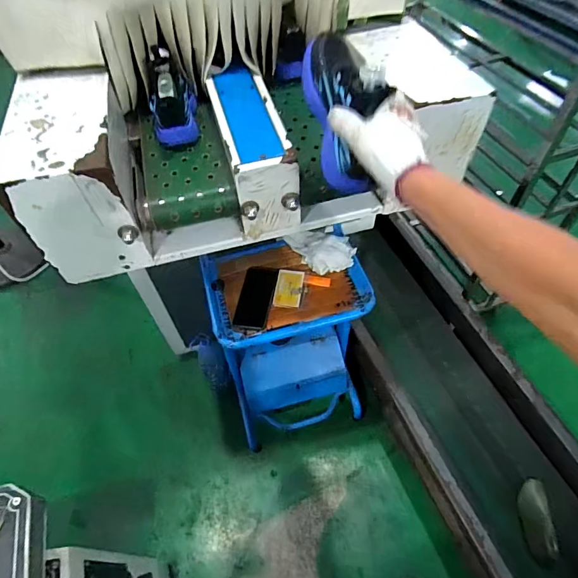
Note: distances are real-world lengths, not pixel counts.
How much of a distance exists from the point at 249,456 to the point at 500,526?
28.26 inches

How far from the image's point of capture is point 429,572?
1110 mm

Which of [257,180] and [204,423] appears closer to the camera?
[257,180]

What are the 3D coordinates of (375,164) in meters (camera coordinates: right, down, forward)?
(0.096, -0.137, 0.436)

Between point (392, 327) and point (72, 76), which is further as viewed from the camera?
point (392, 327)

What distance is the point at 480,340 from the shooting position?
127.4cm

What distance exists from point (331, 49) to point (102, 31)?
1.310 ft

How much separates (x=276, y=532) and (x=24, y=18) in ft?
4.227

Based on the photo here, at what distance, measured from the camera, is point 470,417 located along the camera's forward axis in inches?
48.54

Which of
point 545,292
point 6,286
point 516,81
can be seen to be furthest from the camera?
point 6,286

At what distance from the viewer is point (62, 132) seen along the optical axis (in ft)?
1.861

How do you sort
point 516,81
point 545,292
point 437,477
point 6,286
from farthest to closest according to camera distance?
point 6,286
point 516,81
point 437,477
point 545,292

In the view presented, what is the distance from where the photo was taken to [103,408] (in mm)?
1403

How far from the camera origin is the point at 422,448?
1079mm

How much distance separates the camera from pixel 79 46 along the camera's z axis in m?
0.634

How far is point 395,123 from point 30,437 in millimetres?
1532

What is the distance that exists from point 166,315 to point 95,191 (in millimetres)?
728

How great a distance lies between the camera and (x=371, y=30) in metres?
0.724

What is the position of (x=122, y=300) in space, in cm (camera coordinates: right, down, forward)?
(-67.2, 4.7, 159.7)

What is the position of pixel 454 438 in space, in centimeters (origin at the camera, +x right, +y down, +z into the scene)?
(50.5, 45.6, 120.9)

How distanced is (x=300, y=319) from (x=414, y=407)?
50.6 centimetres

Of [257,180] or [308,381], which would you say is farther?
[308,381]

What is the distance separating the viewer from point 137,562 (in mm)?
1074
